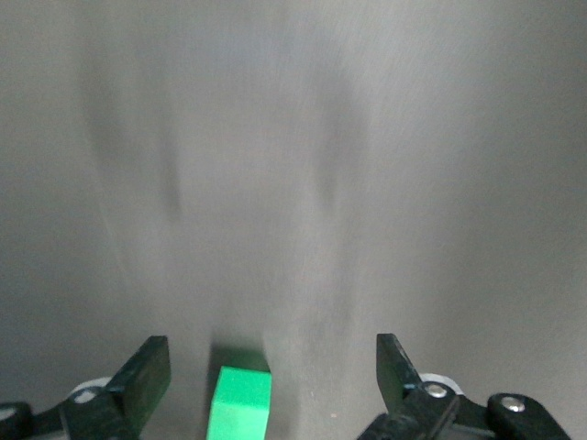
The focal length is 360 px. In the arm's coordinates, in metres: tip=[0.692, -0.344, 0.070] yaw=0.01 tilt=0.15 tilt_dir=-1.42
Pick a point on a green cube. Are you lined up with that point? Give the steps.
Green cube: at (241, 401)
Where the gripper would land: (278, 291)
Gap right in the picture ≈ -0.025 m
Gap up in the picture ≈ -0.063 m
Picture right, in the arm's axes = (cos(yaw), sin(yaw)) = (cos(0.01), sin(0.01)) = (1.000, 0.010)
Picture up, in the arm's axes = (-sin(yaw), cos(yaw)) = (-0.010, 1.000)
Move = gap right * picture right + gap up * picture up = -0.025 * (1.000, 0.010) + (-0.063) * (-0.010, 1.000) = (-0.024, -0.063) m
Goal = tip + move = (0.692, -0.344) + (-0.024, -0.063) = (0.668, -0.407) m
Distance to move = sqrt((-0.024)^2 + (-0.063)^2) = 0.067 m
Lined up (within 0.02 m)? 0.067 >= 0.02, so no
